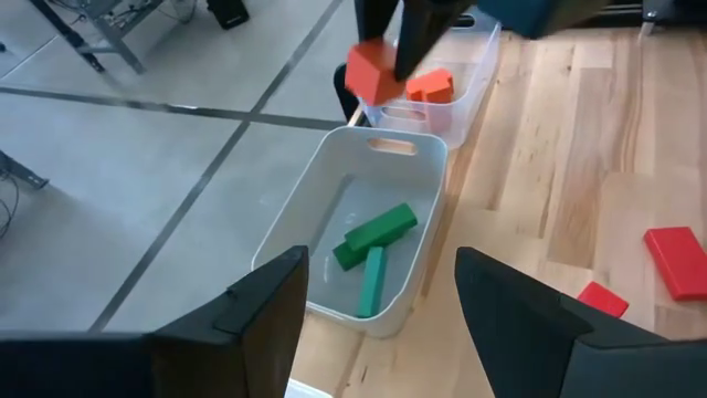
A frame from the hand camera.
**Hey, how wide's the green block at pixel [381, 231]? I need it in millimeters.**
30

**How long is the green block at pixel [381, 231] in actual size? I need it in millimeters.**
74

